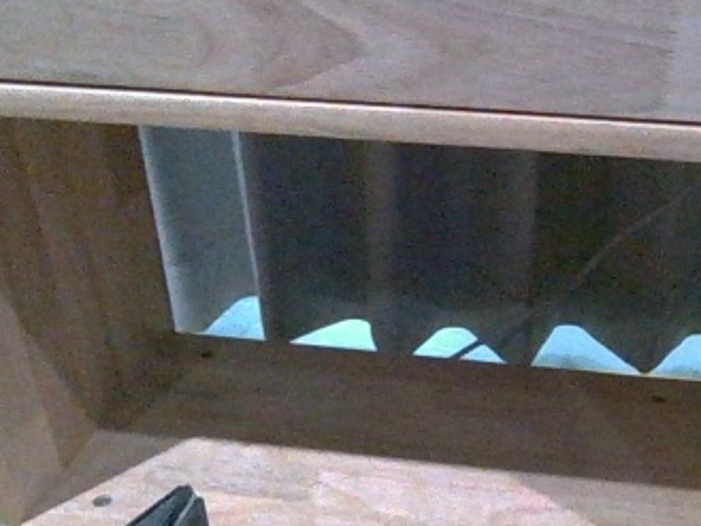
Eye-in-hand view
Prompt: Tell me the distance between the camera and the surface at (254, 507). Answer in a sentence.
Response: Relative to the camera, the surface at (254, 507) sits at a depth of 27.0 inches.

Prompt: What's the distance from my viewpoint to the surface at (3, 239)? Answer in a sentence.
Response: From where the picture was taken, the surface at (3, 239) is about 24.2 inches away.

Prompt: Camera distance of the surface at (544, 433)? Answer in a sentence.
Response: Relative to the camera, the surface at (544, 433) sits at a depth of 29.0 inches.

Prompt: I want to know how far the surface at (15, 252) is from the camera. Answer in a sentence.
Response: The distance between the lens and the surface at (15, 252) is 24.9 inches.

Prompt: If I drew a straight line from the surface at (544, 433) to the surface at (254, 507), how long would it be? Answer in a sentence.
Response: Measured point to point, the surface at (544, 433) and the surface at (254, 507) are 10.2 inches apart.

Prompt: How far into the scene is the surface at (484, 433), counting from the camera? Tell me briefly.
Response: The scene depth at the surface at (484, 433) is 29.2 inches.

